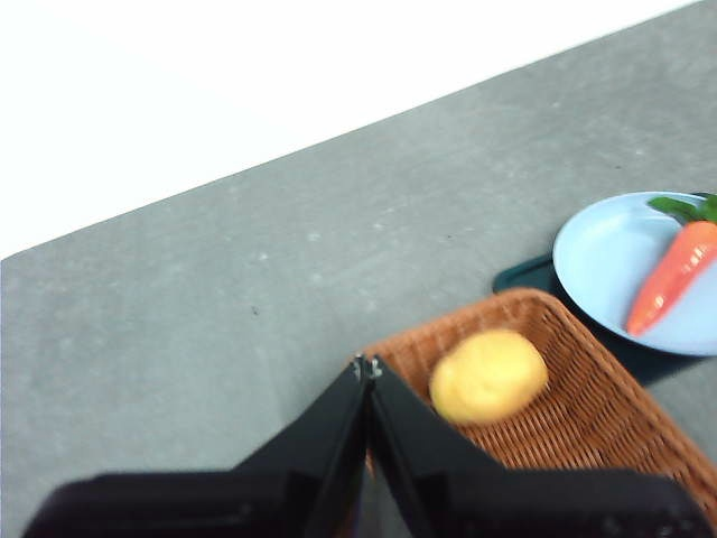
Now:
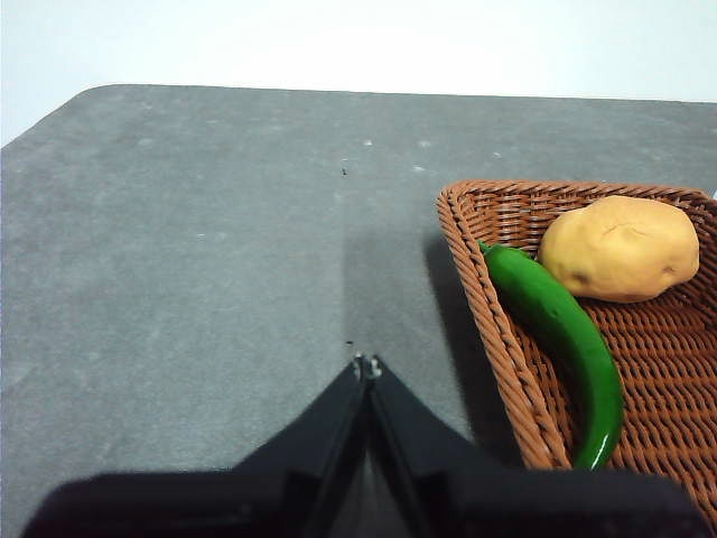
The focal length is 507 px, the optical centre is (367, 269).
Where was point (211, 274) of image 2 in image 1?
hidden
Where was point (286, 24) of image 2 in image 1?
[139, 148]
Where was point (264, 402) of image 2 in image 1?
out of view
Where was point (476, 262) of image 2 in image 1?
hidden
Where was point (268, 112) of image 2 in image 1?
[161, 245]
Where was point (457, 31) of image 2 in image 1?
[302, 91]
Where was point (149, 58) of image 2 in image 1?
[24, 226]
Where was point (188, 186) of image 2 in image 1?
[129, 392]
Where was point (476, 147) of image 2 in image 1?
[358, 222]
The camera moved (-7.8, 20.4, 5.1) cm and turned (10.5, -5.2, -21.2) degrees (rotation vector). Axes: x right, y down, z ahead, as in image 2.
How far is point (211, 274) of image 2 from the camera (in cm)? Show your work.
Same point in image 1: hidden, so can't triangulate
Estimated depth ~ 35.2 cm
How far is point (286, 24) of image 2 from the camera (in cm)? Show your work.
Same point in image 1: (139, 148)
Lens distortion: small
Corrected for the turn = (139, 148) rotated by (-10.5, 5.2, 21.2) degrees = (237, 183)
Disparity in y = 183 - 24 = 159 px
Pixels from centre = 183 - 269 = -86 px
Depth = (focal length * move down - pixels from centre * move ahead) / disparity = (507 * 20.4 - (-86) * 5.1) / 159 = (10342.8 - (-438.6)) / 159 = 10781.4 / 159 = 67.8 cm
